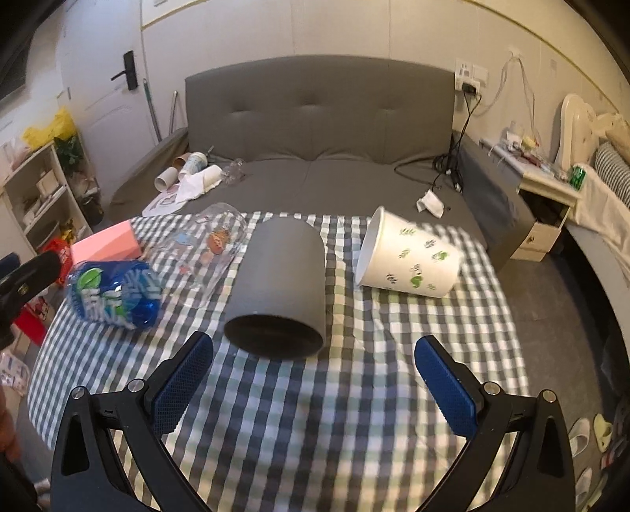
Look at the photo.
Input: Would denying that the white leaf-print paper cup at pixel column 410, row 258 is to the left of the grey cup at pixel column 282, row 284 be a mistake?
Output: No
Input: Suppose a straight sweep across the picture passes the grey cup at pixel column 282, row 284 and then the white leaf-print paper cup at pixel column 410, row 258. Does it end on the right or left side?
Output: Right
